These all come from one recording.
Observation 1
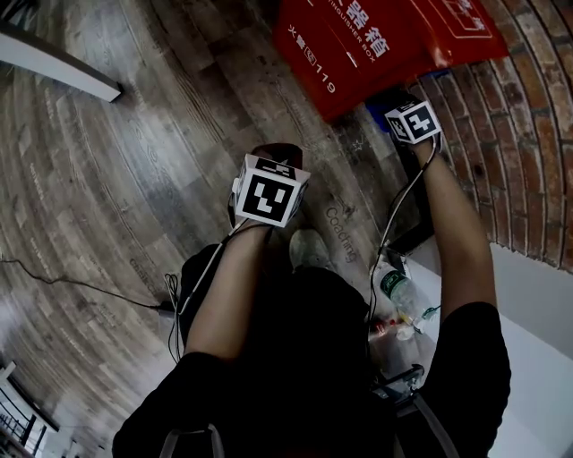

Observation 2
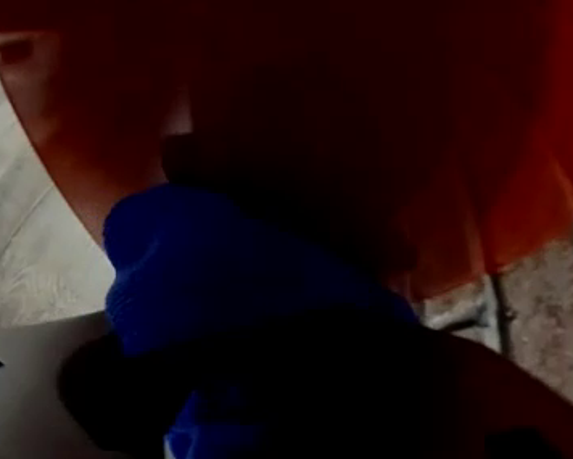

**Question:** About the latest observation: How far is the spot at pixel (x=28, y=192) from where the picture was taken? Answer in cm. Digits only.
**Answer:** 21.7

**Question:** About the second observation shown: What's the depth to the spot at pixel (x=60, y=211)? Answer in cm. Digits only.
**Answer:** 23.2

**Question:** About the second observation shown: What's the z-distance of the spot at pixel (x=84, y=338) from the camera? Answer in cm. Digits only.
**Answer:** 6.8

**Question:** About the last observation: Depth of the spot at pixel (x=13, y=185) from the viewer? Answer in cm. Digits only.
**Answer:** 20.8

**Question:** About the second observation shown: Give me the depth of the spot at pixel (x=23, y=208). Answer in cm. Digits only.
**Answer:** 20.8

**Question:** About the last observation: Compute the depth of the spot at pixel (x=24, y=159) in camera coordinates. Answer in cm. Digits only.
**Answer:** 22.9

